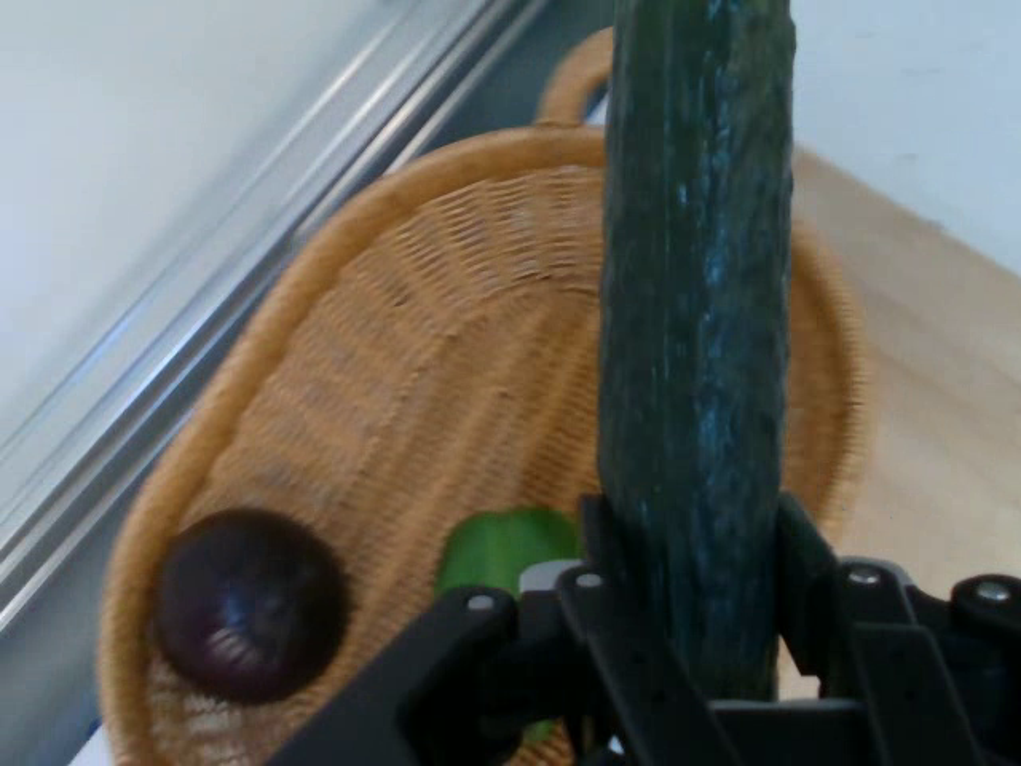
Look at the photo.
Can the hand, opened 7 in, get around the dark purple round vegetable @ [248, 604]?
yes
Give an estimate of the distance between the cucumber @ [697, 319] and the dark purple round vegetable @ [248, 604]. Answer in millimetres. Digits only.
282
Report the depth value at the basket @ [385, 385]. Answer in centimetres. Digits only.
49.0
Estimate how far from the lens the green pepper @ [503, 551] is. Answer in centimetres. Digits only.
38.2
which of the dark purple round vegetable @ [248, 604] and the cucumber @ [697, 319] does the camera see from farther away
dark purple round vegetable
